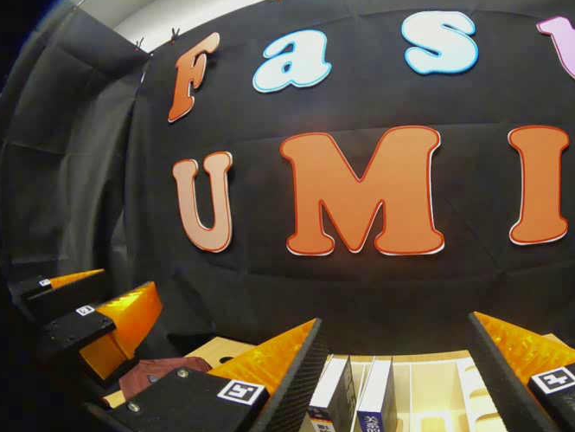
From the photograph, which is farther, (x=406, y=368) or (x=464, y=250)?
(x=464, y=250)

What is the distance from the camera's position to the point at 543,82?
1.142ft

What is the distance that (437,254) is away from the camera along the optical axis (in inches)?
20.43

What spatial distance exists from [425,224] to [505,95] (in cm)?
37.2

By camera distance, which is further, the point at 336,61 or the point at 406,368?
the point at 336,61

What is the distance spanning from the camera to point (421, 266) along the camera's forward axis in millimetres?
541

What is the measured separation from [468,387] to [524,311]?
14.72 inches

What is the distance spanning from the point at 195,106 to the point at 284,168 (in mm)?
390

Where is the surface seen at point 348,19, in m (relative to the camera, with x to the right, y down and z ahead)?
(0.106, -0.591, 0.561)

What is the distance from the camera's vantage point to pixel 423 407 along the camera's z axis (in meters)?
0.371

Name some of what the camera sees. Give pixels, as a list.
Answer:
- white bookshelf (473, 416)

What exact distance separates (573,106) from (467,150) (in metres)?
0.320

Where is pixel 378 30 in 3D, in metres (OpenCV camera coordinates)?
(0.180, -0.522, 0.523)

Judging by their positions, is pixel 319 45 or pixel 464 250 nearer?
pixel 464 250

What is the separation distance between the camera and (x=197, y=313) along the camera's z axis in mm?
849

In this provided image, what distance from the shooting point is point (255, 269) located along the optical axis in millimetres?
722

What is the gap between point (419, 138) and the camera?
1.600 feet

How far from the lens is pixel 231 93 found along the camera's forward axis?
27.60 inches
